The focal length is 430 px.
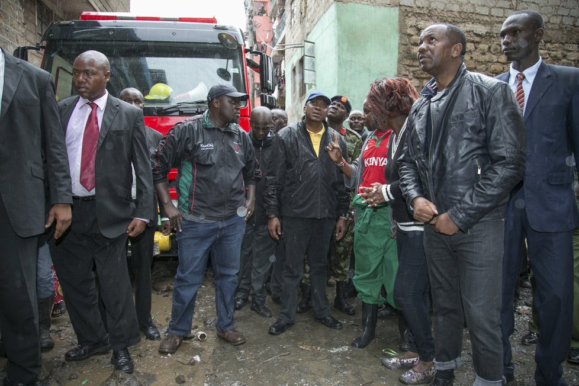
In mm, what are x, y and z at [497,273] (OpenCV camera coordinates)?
(1077, 415, 2248)

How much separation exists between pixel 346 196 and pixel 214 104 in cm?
145

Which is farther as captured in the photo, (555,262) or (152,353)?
(152,353)

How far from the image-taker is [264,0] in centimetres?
3453

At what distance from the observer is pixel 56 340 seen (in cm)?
360

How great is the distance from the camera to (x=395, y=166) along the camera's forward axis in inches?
119

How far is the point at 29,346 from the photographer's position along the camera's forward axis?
8.35 ft

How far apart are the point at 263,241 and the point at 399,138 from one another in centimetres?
208

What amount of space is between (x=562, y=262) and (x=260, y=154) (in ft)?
9.94

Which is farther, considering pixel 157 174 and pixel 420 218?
pixel 157 174

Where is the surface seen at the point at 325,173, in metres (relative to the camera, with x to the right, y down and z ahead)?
(0.32, -0.17, 3.82)

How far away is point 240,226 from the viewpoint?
3.59 metres

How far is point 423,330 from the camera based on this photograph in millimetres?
2918

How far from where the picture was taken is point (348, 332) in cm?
382

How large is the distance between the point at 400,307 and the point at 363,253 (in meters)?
0.63

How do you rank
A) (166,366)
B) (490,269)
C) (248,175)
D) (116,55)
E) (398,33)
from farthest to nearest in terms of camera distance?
(398,33) > (116,55) > (248,175) > (166,366) > (490,269)

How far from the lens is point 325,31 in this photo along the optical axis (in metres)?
10.4

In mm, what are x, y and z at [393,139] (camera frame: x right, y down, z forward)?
(768, -394, 3191)

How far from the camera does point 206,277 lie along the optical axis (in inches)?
217

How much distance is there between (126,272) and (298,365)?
1.42 metres

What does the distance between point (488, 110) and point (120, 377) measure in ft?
8.99

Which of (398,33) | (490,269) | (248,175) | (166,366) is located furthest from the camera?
(398,33)

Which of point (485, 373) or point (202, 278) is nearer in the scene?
point (485, 373)
